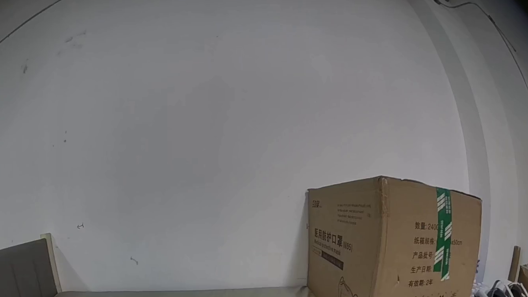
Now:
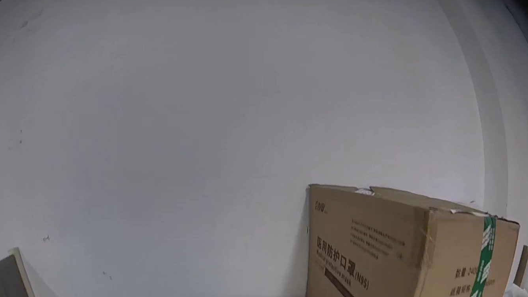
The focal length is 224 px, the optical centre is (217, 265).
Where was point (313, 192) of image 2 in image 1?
[310, 195]
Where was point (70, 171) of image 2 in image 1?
[111, 169]
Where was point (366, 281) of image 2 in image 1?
[350, 245]
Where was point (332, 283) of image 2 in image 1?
[327, 260]
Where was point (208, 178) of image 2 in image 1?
[228, 181]
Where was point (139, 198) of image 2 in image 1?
[170, 195]
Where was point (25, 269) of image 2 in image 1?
[53, 253]
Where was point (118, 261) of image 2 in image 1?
[146, 247]
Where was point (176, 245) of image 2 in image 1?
[198, 235]
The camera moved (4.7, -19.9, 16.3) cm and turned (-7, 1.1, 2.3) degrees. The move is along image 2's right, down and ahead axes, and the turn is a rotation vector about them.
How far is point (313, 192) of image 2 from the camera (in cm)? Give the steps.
Same point in image 1: (310, 195)
Lens distortion: too large to triangulate
Estimated depth ~ 79.5 cm
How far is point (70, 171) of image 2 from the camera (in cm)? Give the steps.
Same point in image 1: (111, 169)
Lens distortion: too large to triangulate
Estimated depth ~ 81.8 cm
